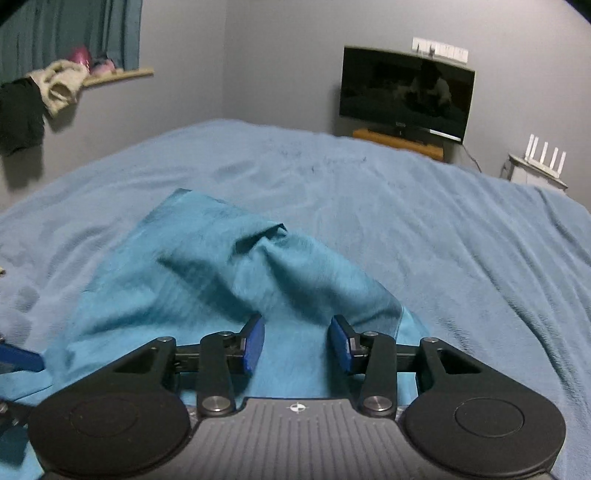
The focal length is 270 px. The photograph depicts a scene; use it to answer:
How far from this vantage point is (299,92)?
6.449 ft

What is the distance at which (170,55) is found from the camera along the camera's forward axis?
162.7 cm

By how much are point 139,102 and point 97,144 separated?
46.2 cm

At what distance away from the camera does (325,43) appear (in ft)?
5.387

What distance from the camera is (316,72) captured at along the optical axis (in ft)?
5.940

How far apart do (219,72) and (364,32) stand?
1375 mm

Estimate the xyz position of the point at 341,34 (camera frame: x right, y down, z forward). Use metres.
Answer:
(0.313, -1.656, 1.549)

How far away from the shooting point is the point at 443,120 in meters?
1.410

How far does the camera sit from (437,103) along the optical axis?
1.370 m

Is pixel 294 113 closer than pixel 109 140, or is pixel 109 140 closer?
pixel 109 140

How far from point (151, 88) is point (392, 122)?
6.050 ft

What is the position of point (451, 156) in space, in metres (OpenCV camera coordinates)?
(1.042, -0.688, 1.591)

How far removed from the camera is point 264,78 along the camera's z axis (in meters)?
2.042

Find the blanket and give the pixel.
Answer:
[406, 222]

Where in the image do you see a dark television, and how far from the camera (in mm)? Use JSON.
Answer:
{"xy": [406, 92], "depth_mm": 1435}

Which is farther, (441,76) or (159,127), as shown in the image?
(159,127)

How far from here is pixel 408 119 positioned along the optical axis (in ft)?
5.016

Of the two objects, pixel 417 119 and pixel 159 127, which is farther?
pixel 159 127

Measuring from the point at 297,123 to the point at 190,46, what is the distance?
1214 millimetres

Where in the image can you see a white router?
(543, 155)

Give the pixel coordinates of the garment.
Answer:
(207,273)
